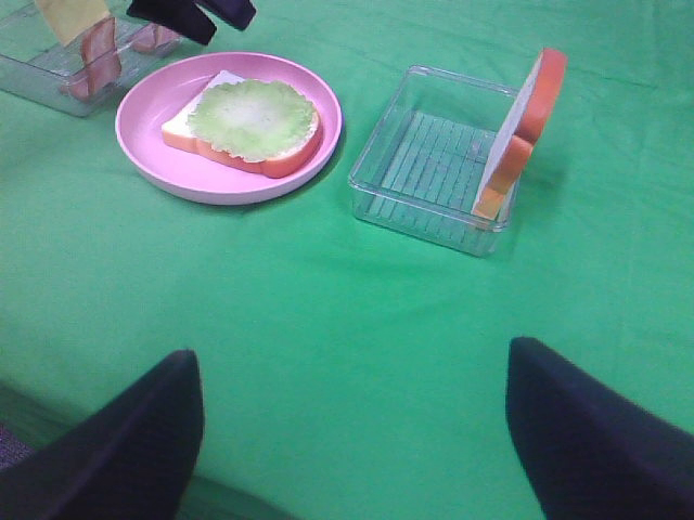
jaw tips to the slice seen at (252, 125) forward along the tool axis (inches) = 15.8
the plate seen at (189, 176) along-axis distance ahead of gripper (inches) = 14.9
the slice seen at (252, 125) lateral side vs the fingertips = left
